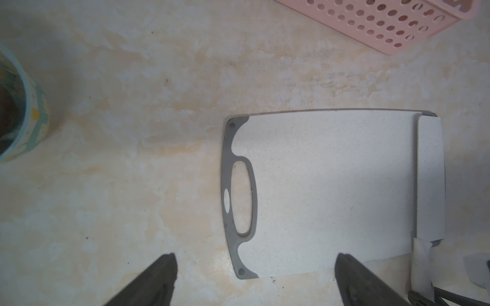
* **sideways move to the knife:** right by 28.5 centimetres
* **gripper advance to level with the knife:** 16.2 centimetres
